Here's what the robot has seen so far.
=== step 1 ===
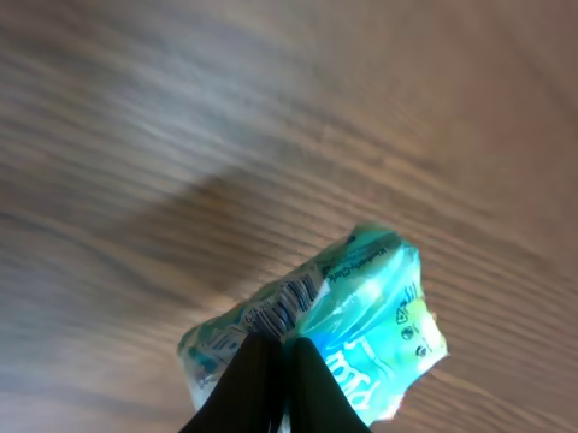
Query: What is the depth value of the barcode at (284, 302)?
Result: Approximately 102 millimetres.
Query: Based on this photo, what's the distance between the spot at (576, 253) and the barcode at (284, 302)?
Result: Approximately 338 millimetres.
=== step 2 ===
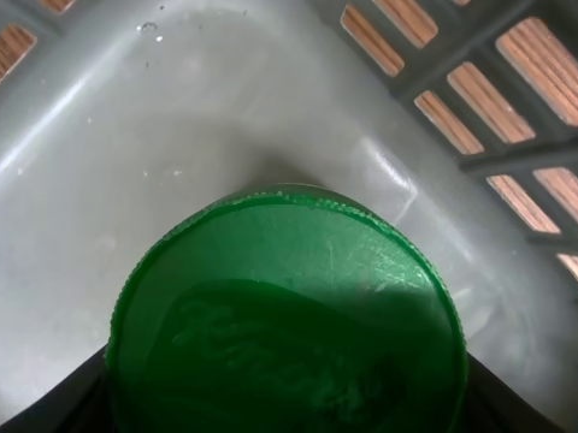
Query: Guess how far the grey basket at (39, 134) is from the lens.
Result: Approximately 148 millimetres.
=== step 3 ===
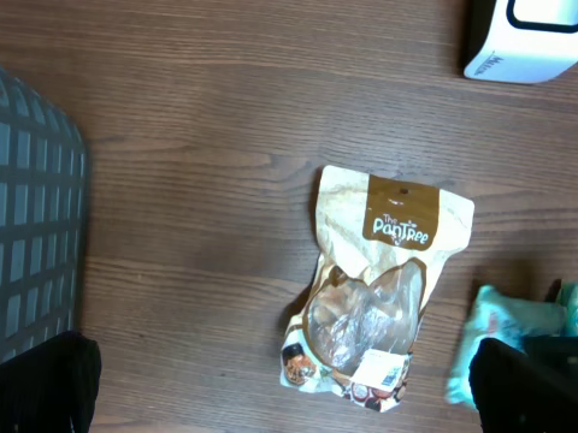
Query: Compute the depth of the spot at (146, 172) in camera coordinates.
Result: Approximately 389 millimetres.
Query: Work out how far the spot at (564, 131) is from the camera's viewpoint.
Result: Approximately 402 millimetres.
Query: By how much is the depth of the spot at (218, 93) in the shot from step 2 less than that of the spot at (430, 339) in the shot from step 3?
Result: 257 millimetres.
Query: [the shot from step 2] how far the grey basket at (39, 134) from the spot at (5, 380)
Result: Approximately 104 millimetres.
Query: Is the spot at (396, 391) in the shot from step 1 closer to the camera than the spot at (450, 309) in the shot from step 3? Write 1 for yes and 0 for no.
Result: 1
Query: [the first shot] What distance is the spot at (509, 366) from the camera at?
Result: Approximately 337 millimetres.
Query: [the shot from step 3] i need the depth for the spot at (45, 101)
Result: Approximately 290 millimetres.
